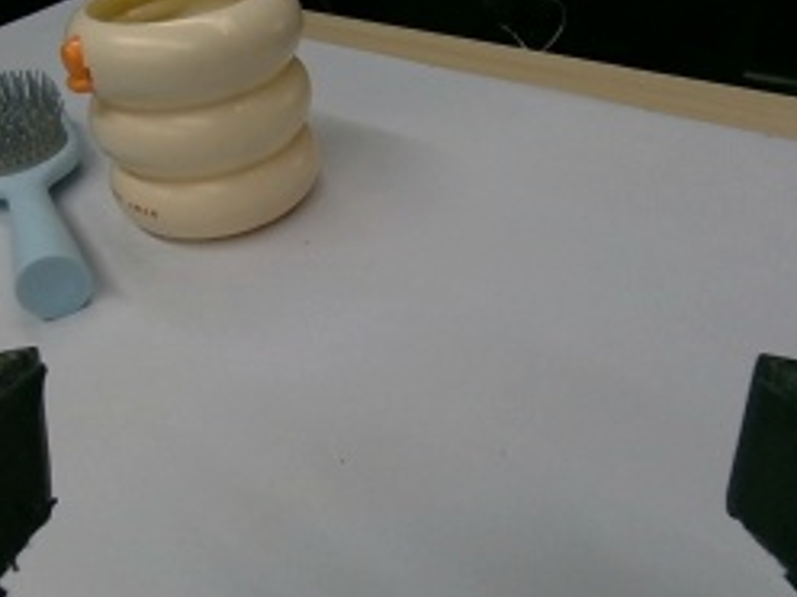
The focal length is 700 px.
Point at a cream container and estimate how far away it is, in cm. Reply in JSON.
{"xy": [184, 62], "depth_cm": 26.8}
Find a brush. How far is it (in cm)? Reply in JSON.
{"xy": [8, 133], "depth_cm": 37.5}
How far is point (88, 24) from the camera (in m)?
0.275
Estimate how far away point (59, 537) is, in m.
0.215
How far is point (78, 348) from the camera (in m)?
0.282
